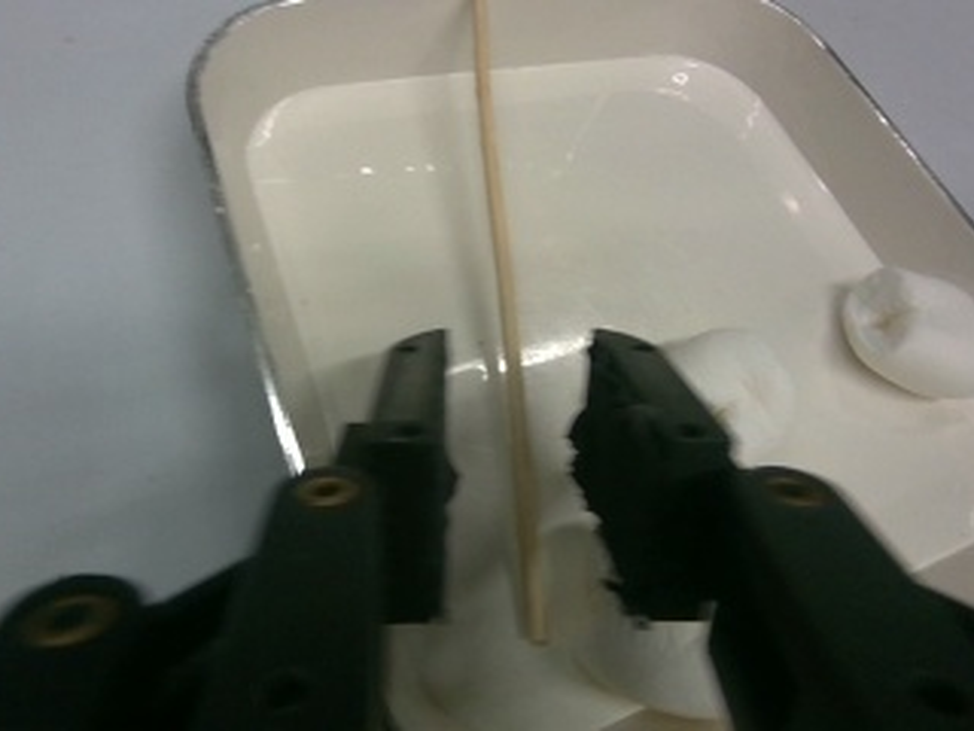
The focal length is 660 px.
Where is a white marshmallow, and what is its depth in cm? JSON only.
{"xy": [911, 318], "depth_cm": 13.0}
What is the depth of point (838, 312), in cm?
14.7
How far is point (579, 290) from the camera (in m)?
0.135
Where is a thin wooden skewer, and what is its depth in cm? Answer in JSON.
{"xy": [512, 354], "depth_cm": 12.5}
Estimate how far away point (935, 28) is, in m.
0.215
